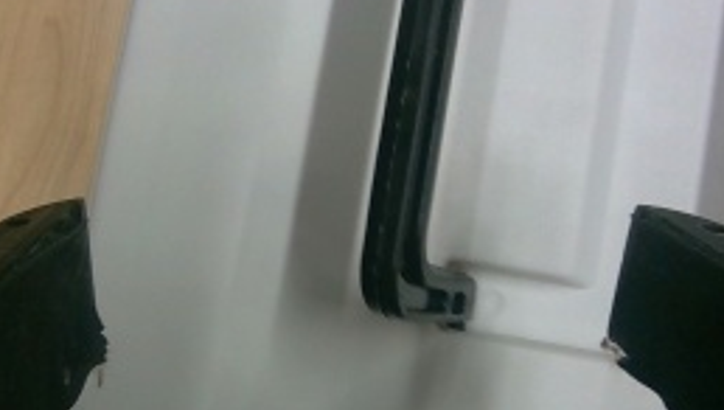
more distant of pixel (x=51, y=310) / pixel (x=256, y=377): pixel (x=256, y=377)
range the black handle at (x=411, y=155) to pixel (x=113, y=147) (cm): 7
pixel (x=54, y=54) range from camera (cm): 28
the black handle at (x=411, y=155) depth (cm): 11
